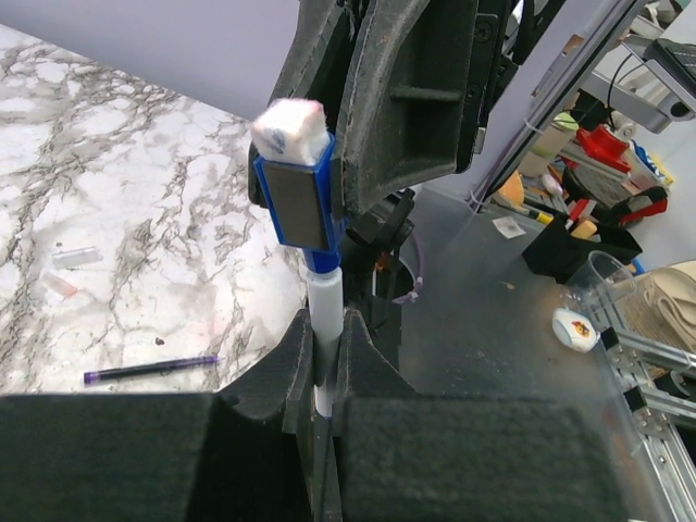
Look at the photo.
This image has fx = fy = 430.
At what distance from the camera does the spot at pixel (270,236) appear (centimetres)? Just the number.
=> 57.6
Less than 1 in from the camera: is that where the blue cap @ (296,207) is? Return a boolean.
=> false
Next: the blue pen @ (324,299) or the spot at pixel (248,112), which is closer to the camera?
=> blue pen @ (324,299)
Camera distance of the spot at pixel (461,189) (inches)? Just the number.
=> 33.0
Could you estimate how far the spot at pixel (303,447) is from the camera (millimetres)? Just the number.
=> 80
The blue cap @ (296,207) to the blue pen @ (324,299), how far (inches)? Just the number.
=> 1.3
